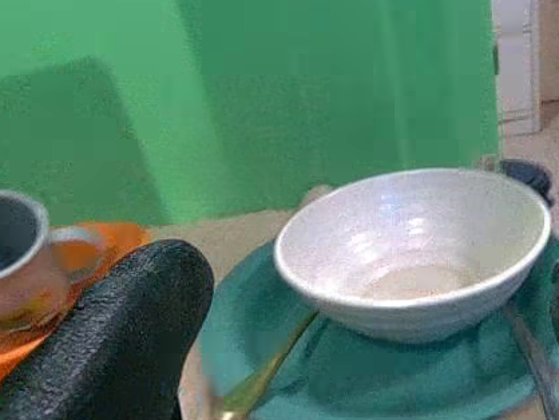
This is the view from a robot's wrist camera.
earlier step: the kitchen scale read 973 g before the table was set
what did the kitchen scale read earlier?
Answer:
973 g
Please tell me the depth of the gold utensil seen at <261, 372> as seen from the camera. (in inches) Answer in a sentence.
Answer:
The estimated depth of the gold utensil seen at <261, 372> from the camera is 10.5 in.
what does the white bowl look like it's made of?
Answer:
glazed ceramic
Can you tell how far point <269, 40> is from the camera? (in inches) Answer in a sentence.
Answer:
The camera is separated from point <269, 40> by 17.3 in.
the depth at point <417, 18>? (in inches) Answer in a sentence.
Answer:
The distance between the lens and point <417, 18> is 16.1 in.
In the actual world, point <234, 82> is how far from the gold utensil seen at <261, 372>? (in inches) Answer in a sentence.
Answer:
From point <234, 82> to the gold utensil seen at <261, 372> it is 10.6 in.
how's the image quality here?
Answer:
it's a bit grainy and soft, with some blur near the bottom.
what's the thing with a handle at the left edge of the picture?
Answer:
a mug
